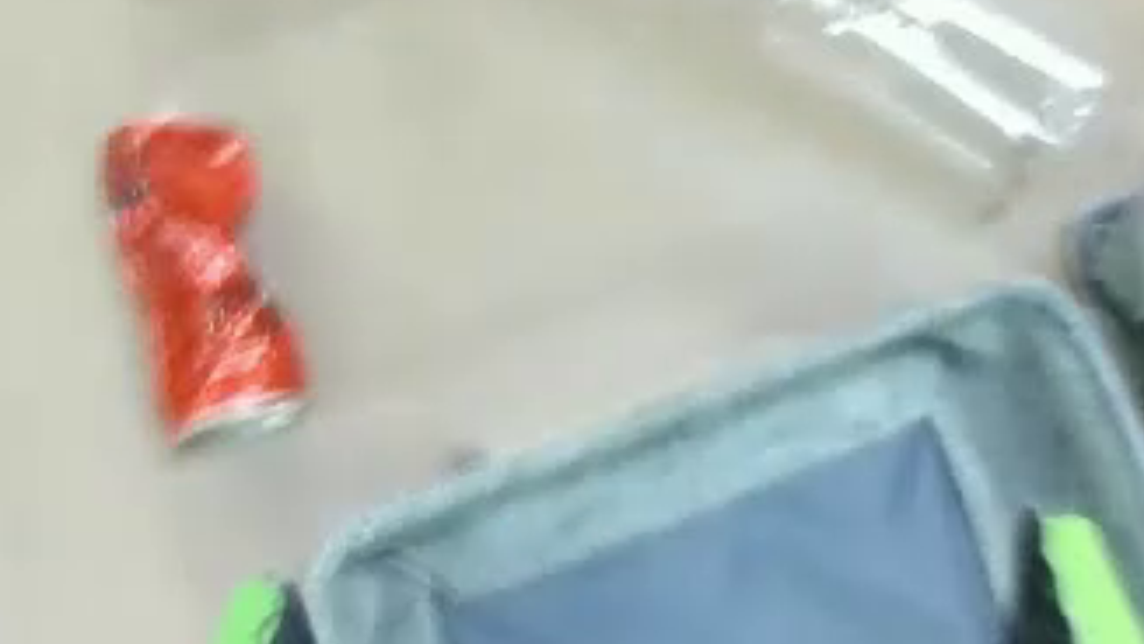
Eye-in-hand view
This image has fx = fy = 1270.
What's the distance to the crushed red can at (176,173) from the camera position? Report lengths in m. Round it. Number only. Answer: 0.45
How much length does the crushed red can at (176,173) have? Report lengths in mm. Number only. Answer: 118
